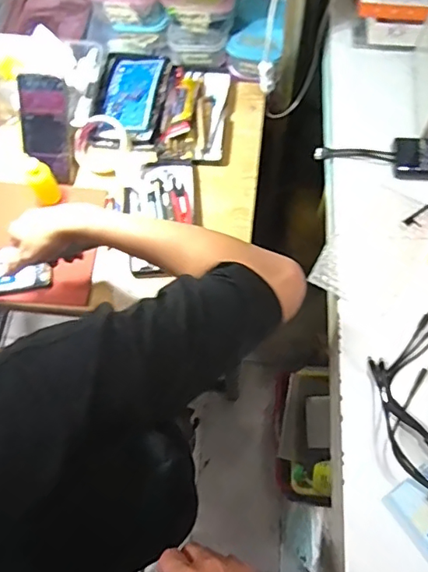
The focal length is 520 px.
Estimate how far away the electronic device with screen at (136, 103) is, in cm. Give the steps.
Endpoints: (154, 56), (134, 142)
Actual span ~ 15.2 cm
Span in pixels = sqrt((154 - 134)**2 + (142 - 56)**2) = 88 px
Depth = focal length * actual span / span in pixels = 520 * 15.2 / 88 = 89.8 cm
